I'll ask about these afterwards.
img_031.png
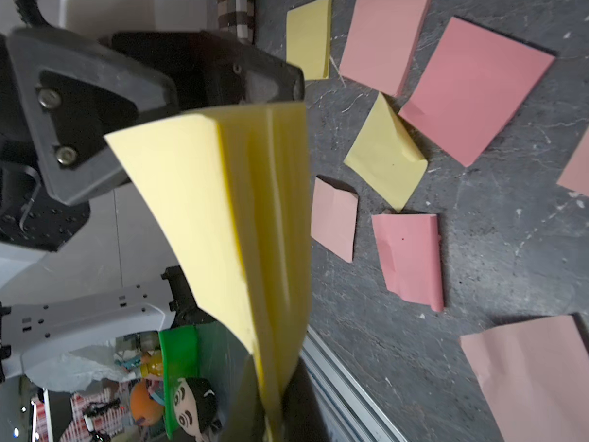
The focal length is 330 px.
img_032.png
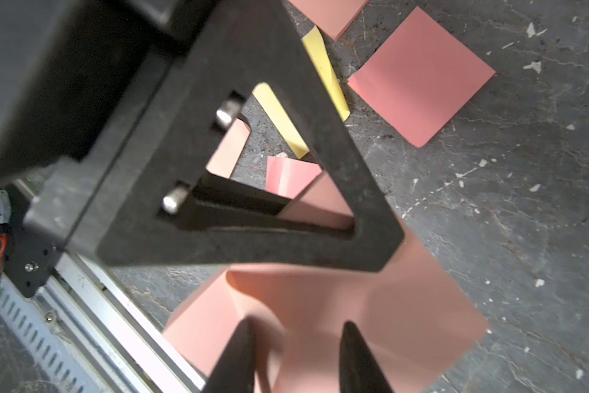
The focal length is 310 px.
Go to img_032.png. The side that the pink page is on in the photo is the right.
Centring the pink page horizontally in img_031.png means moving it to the left.
